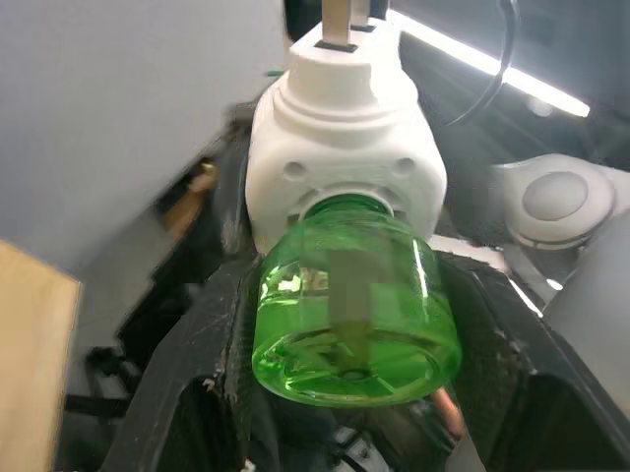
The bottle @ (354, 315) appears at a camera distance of seven centimetres.
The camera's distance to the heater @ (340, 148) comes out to nine centimetres.
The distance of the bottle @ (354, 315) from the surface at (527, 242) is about twenty-five centimetres.
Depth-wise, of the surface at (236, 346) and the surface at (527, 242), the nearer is the surface at (236, 346).
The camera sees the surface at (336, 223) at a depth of eight centimetres.
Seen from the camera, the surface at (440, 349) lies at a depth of seven centimetres.
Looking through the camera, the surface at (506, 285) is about eight centimetres away.
